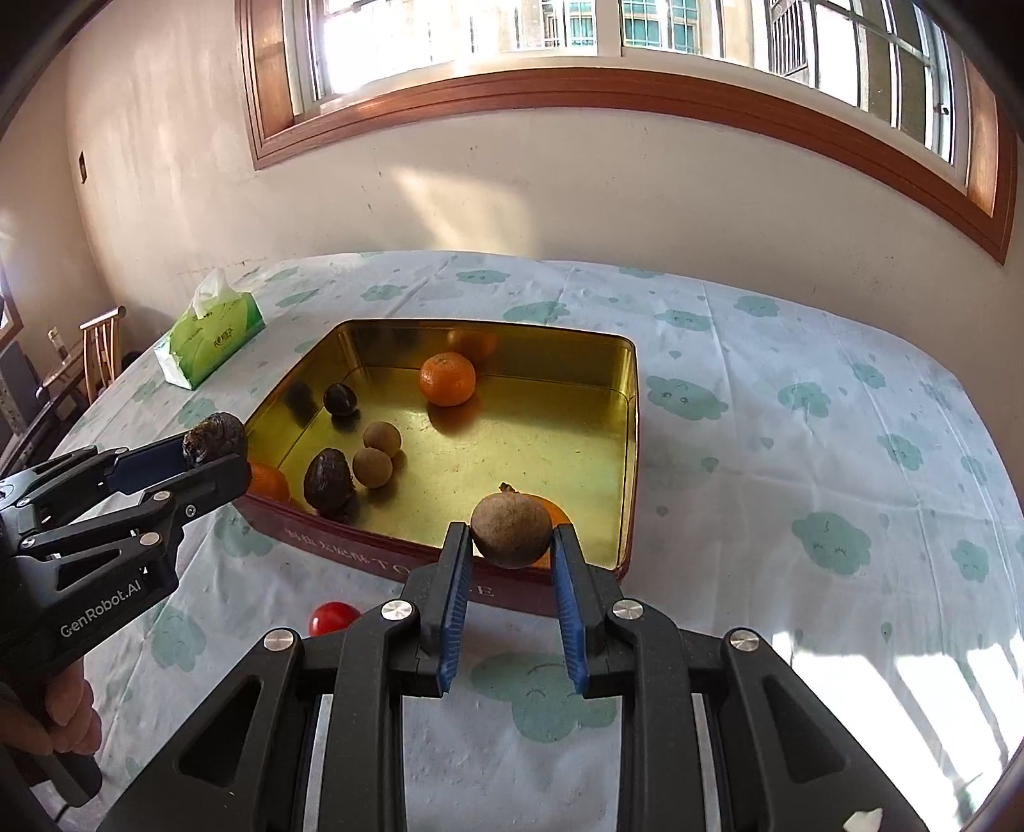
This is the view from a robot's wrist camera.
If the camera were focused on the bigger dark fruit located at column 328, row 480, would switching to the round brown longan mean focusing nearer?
yes
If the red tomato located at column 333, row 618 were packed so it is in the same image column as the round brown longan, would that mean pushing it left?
no
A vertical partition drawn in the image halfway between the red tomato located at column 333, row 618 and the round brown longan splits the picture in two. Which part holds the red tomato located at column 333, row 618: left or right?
left
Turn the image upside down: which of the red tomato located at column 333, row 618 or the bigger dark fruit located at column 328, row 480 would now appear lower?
the bigger dark fruit
